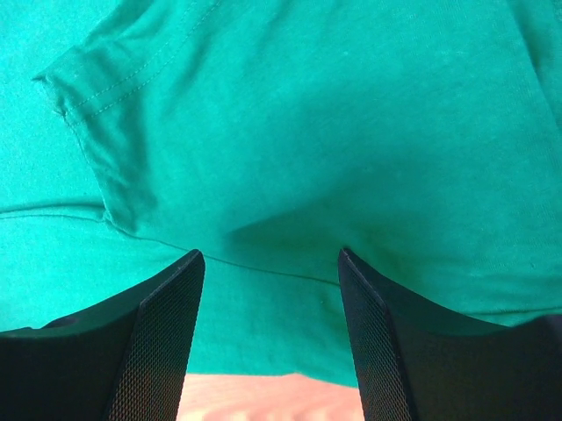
So how far away from us is the spot at pixel (x=381, y=210) in this picture? Tell me briefly. Answer: 5.5 in from the camera.
For this image, determine the depth of the spot at pixel (x=492, y=303). Tell me briefly. Answer: That's 5.4 in.
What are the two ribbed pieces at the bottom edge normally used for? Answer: Gripping and holding objects.
Who is nearer to the camera, the spot at pixel (x=320, y=346) or the spot at pixel (x=515, y=324)? Tell me briefly. Answer: It looks like the spot at pixel (x=515, y=324) is nearer.
Estimate the distance between the camera and the green cloth located at (x=307, y=114). Tell me briefly. Answer: Estimated at 5.4 in.
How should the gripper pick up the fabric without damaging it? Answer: Pinch a raised fold gently between the fingers and lift slowly so the fabric doesn't snag or stretch.
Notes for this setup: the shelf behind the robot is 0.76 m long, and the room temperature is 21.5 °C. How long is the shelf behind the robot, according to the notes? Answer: 0.76 m
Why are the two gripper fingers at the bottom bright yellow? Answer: They aren't yellow; they're black.
